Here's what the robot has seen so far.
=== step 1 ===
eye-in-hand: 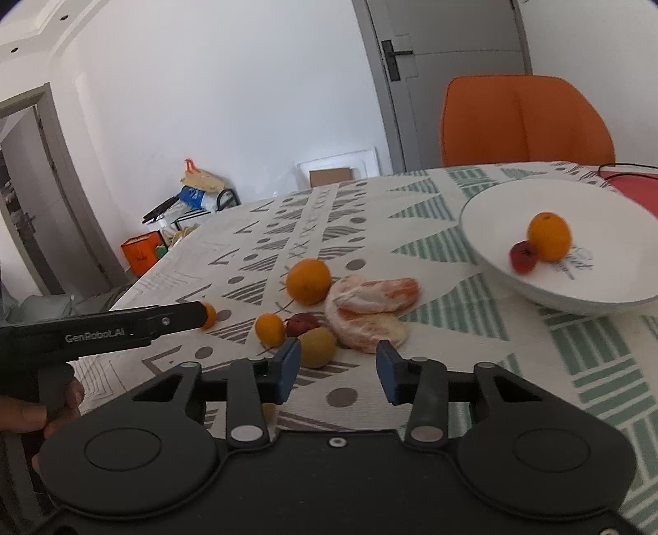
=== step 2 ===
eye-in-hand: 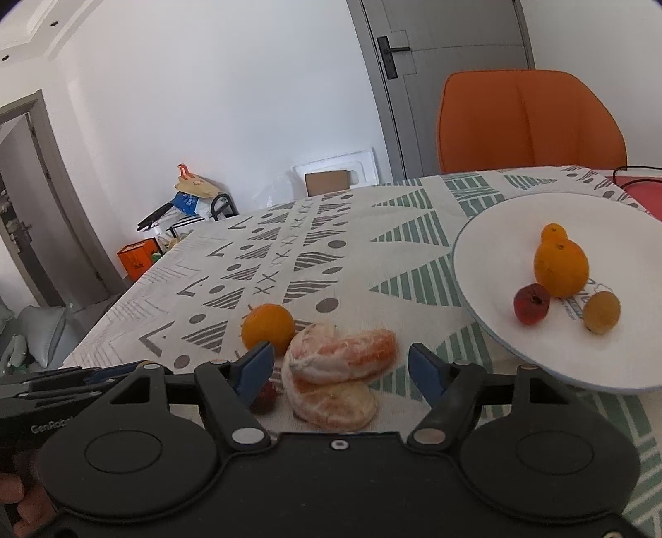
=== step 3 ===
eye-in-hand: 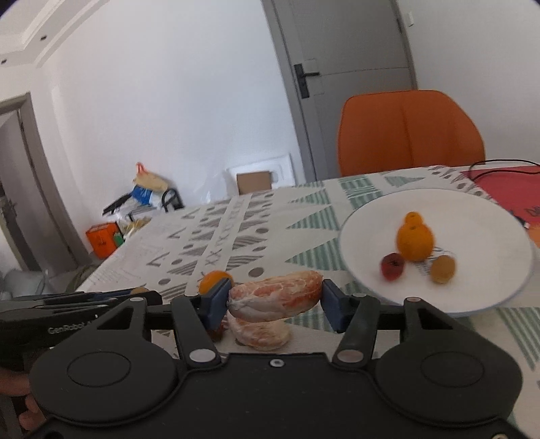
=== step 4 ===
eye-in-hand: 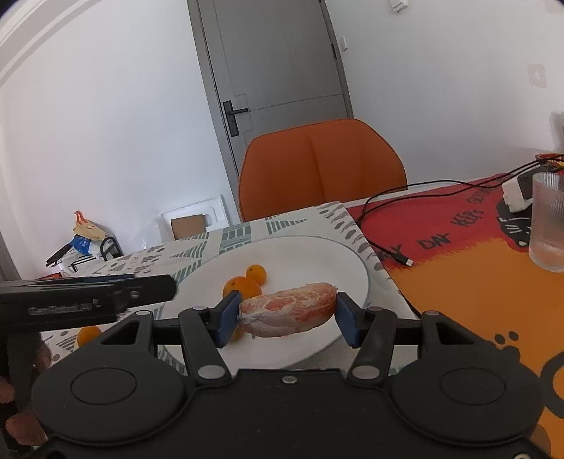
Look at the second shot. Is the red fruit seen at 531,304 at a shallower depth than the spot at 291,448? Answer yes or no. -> No
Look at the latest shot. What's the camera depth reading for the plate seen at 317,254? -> 29.2 cm
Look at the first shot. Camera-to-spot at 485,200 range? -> 26.3 cm
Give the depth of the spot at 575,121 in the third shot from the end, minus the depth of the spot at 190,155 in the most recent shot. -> -108.4 cm
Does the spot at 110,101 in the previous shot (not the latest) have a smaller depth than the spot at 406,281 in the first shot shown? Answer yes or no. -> No
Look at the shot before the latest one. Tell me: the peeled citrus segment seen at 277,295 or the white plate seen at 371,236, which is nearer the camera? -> The peeled citrus segment
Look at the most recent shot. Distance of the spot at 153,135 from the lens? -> 148.0 cm
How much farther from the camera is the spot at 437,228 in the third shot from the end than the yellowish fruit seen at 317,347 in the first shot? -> 10.0 cm
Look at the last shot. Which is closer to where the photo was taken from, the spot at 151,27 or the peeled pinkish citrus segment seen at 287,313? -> The peeled pinkish citrus segment seen at 287,313
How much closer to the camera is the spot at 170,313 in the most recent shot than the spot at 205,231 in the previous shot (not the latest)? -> 18.4 cm
